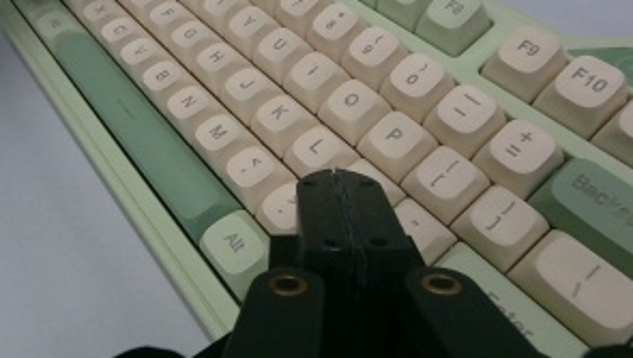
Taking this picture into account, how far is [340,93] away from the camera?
15.1 cm

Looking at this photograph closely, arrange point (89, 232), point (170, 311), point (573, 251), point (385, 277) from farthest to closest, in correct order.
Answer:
point (89, 232) → point (170, 311) → point (573, 251) → point (385, 277)

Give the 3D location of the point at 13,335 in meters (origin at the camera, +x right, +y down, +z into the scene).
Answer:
(-0.105, 0.054, 0.156)

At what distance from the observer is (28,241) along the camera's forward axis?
175 mm

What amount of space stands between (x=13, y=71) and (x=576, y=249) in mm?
255

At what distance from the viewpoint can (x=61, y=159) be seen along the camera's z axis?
0.193 metres

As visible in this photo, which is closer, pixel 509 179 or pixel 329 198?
pixel 329 198

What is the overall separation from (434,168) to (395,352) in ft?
0.228

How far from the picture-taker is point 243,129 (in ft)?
0.506

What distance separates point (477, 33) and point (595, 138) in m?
0.050

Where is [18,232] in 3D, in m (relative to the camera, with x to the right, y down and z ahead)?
(-0.118, 0.021, 0.177)

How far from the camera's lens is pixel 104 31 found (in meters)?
0.187

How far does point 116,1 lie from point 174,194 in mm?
115

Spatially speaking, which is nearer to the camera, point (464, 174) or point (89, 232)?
point (464, 174)

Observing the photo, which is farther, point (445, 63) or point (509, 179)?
point (445, 63)

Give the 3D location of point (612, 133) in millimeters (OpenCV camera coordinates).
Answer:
(78, -12, 127)

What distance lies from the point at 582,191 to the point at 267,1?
0.415ft

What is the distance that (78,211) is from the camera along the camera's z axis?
7.04 inches

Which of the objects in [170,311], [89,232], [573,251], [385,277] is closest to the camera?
[385,277]

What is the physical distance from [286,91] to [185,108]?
0.117 ft

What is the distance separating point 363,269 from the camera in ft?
0.234

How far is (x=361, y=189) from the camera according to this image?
0.088m

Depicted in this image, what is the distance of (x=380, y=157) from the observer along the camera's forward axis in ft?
0.456
